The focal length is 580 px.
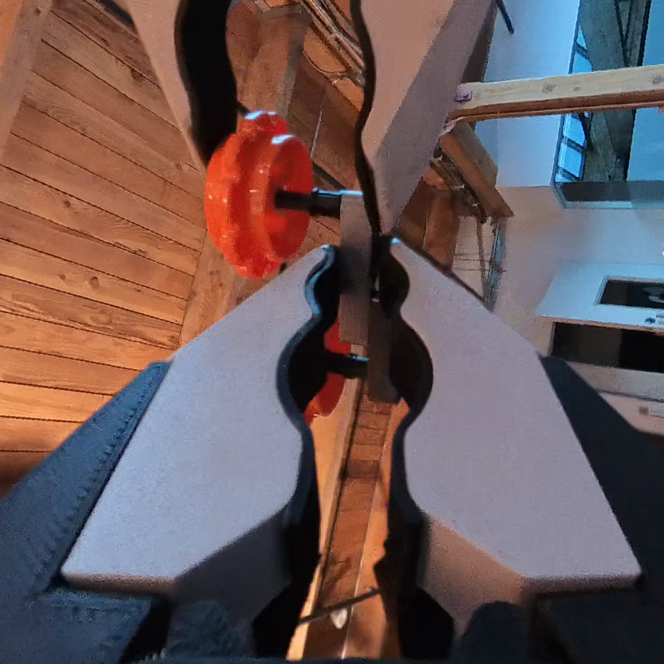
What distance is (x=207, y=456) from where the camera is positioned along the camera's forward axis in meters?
0.081

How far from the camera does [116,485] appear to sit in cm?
7.8

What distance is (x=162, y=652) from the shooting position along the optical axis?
64 mm

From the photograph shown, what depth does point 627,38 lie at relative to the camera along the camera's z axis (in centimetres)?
465.6

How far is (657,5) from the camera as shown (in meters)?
4.549

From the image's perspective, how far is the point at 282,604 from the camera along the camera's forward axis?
49.4 cm

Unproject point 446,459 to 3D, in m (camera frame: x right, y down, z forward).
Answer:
(0.016, 0.017, 0.078)

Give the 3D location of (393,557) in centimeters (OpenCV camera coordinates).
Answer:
(0.9, 3.0, 8.0)

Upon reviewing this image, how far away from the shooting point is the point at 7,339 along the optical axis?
7.522 feet

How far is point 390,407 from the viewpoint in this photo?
193.97 inches

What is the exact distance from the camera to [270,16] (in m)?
3.136
